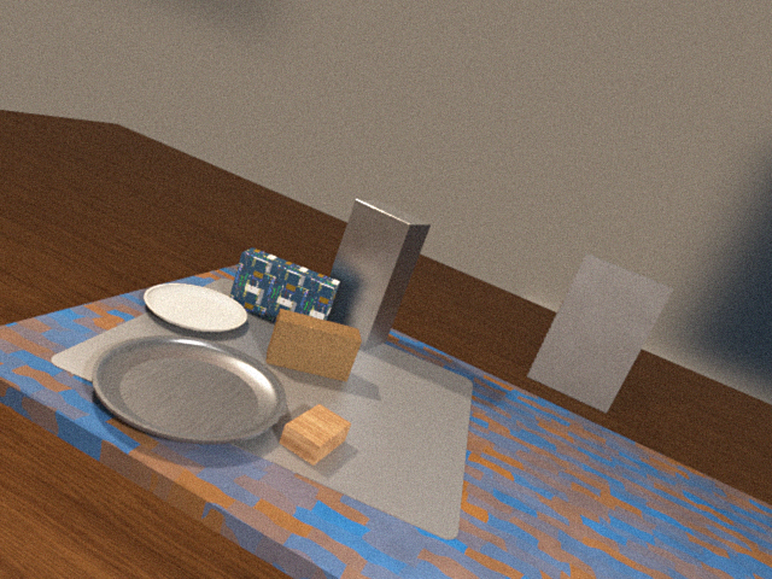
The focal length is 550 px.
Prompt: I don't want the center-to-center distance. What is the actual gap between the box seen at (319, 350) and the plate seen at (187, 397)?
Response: 3 cm

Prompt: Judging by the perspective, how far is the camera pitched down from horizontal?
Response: 17°

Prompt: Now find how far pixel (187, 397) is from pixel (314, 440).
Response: 15 cm

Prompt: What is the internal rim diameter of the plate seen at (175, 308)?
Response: 14 cm

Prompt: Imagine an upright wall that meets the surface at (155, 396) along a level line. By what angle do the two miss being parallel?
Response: 90°

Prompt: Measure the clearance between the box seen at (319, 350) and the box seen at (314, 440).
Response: 11 cm

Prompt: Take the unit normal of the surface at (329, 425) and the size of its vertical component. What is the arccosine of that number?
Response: 0°

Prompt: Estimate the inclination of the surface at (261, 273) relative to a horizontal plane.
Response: 90°

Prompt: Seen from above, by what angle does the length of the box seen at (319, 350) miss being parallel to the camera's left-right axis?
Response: 9°

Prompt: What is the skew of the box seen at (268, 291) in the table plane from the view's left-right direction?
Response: 9°

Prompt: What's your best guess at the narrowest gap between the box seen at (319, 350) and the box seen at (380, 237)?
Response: 8 cm

